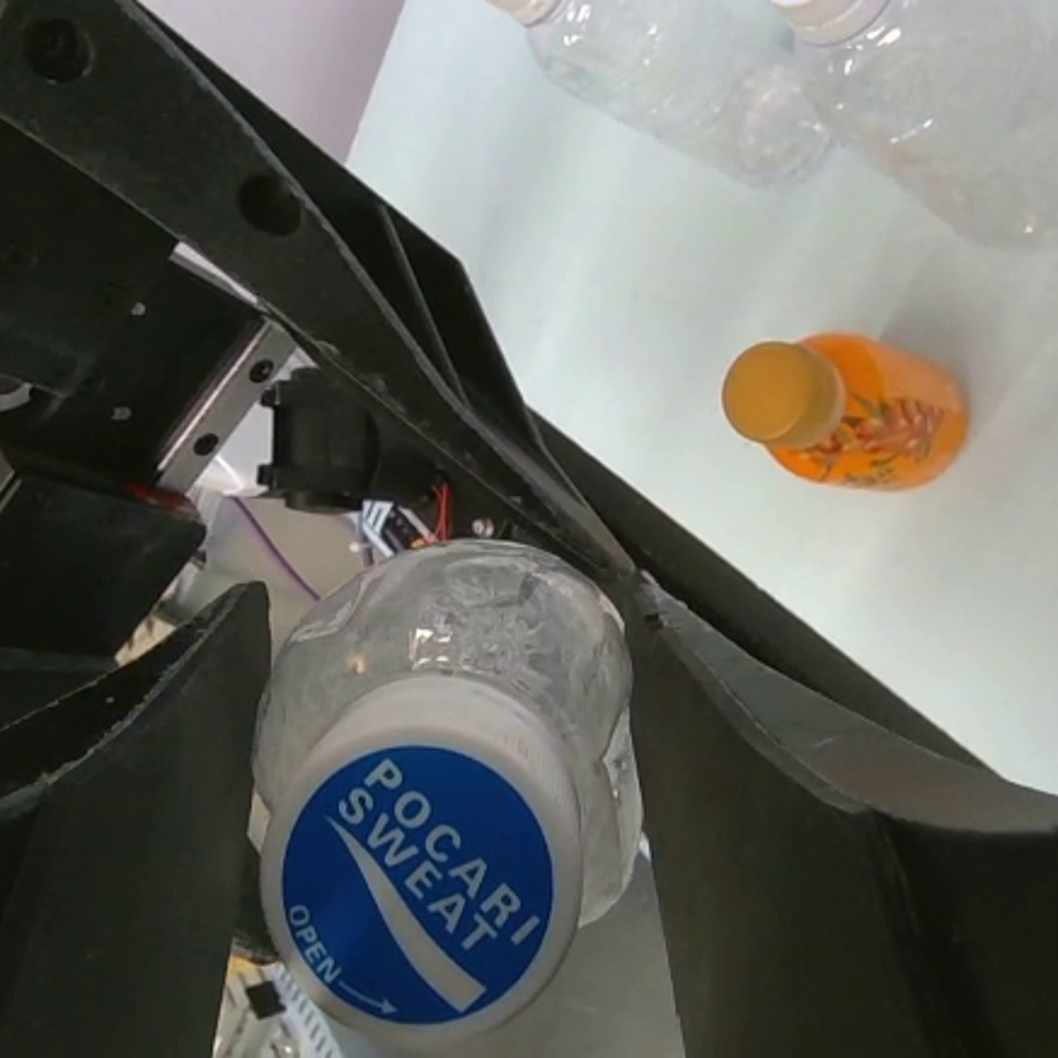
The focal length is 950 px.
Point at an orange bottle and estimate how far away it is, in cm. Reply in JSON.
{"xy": [858, 415], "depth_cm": 36.6}
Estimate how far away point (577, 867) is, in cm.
9.9
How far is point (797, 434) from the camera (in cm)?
35.6
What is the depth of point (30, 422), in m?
0.183
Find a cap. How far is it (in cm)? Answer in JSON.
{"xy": [422, 851], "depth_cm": 10.0}
